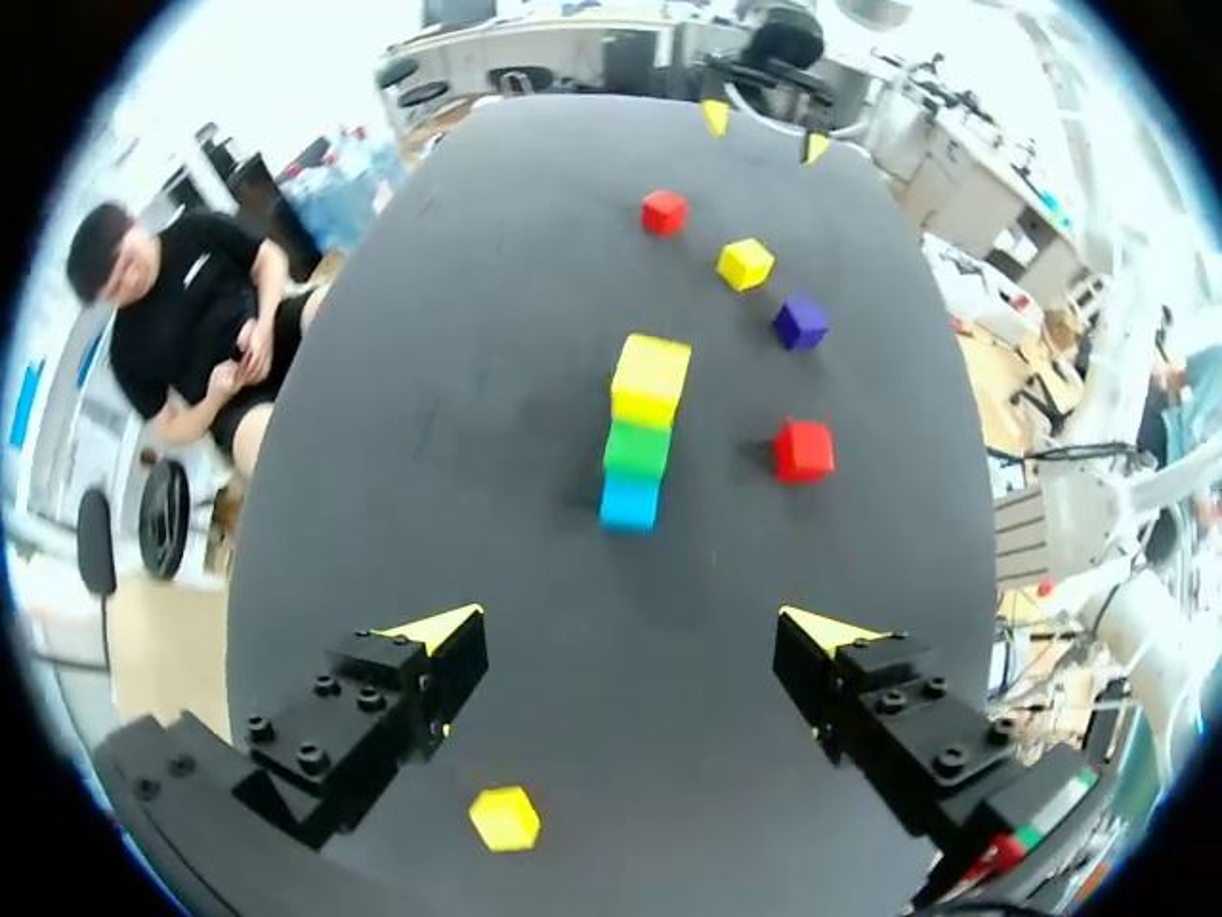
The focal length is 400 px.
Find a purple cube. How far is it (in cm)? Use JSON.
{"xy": [799, 323], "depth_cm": 27.1}
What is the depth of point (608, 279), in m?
0.312
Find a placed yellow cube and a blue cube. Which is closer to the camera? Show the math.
Placed yellow cube: at (652, 371), depth: about 18.1 cm
Blue cube: at (631, 497), depth: about 22.2 cm
Compare the depths: 18.1 < 22.2
Closer: placed yellow cube
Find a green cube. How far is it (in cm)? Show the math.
Pixel: (638, 449)
Endpoints: (605, 445), (667, 456)
Apparent size = sqrt((667 - 605)^2 + (456 - 445)^2) = 63 px
True size: about 3.2 cm
Distance from the camera = focal length * true size / apparent size = 400 * 3.2 / 63 = 20.3 cm
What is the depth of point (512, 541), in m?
0.243
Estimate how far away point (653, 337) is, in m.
0.295
